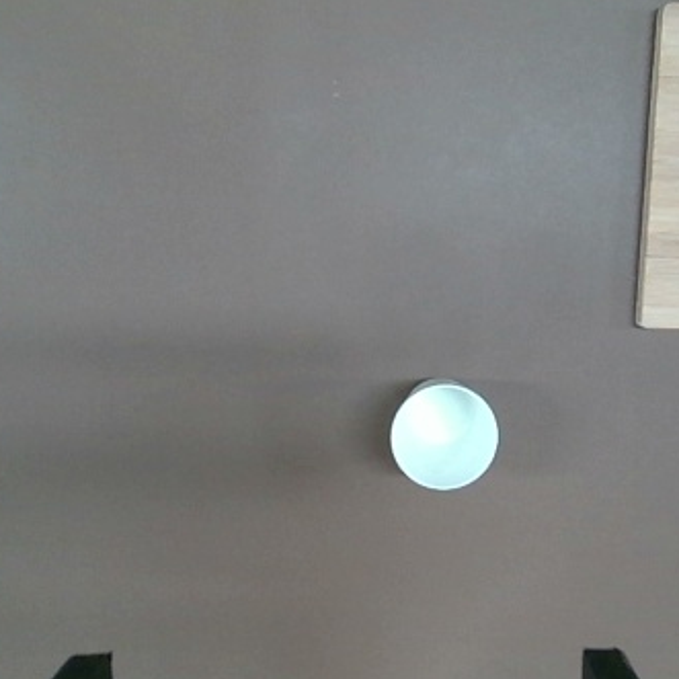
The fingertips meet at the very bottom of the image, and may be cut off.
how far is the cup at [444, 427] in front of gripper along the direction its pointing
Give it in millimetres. 436 millimetres
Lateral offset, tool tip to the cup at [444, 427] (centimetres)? right 4.8 centimetres
